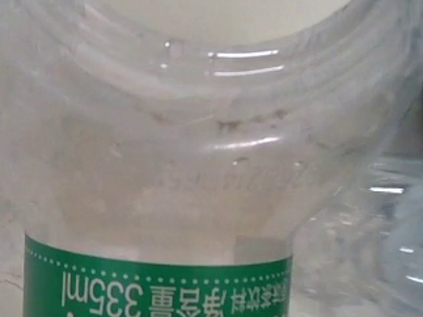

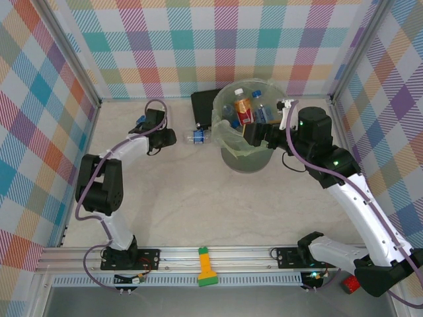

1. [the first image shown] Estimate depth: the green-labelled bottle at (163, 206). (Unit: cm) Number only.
4.7
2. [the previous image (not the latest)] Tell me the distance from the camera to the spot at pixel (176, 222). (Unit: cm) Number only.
4.7
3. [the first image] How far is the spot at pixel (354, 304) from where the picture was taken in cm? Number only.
15.9
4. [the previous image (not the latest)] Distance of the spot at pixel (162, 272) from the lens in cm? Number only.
4.4
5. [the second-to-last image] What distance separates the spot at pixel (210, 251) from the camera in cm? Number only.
4.6
